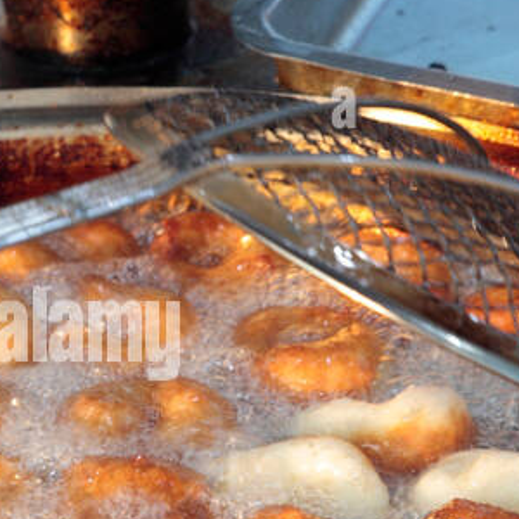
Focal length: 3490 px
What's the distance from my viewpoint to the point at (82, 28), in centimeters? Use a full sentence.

The estimated depth of the point at (82, 28) from the camera is 138.7 cm.

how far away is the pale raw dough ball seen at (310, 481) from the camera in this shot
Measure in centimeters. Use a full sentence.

Measured from the camera, the pale raw dough ball seen at (310, 481) is 120.3 cm away.

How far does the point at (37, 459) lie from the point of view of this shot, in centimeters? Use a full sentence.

From where the picture was taken, the point at (37, 459) is about 123.3 cm away.

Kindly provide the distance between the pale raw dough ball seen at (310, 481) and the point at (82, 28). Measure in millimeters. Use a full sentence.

The pale raw dough ball seen at (310, 481) and the point at (82, 28) sit about 267 mm from each other.

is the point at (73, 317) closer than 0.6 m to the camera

No.

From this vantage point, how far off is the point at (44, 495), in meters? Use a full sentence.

The distance between the lens and the point at (44, 495) is 1.215 m.

